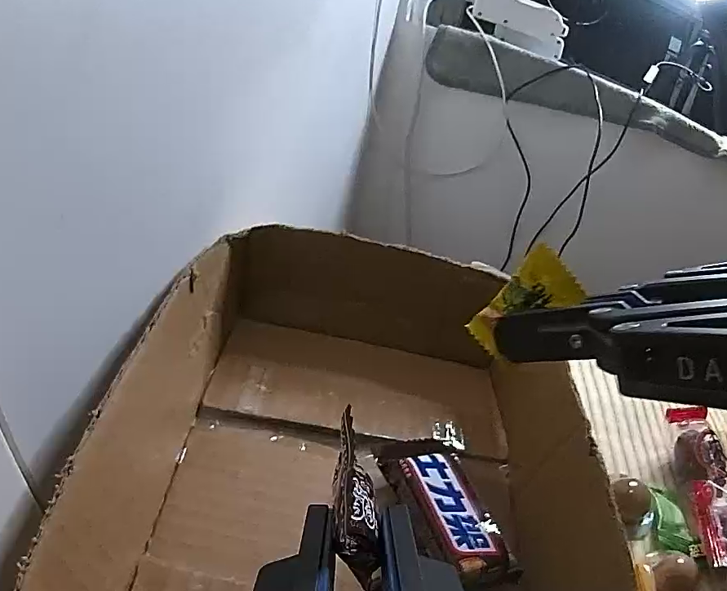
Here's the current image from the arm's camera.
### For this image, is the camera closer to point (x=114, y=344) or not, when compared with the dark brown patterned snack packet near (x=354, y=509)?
No.

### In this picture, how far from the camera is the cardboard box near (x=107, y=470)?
Depth: 13.6 centimetres.

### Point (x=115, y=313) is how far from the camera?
16.8 centimetres from the camera.

